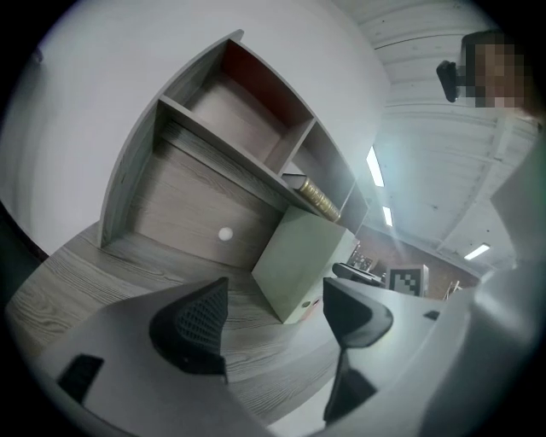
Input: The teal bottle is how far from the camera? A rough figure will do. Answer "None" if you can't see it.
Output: None
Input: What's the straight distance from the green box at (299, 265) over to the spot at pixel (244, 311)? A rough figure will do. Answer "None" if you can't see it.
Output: 0.20 meters
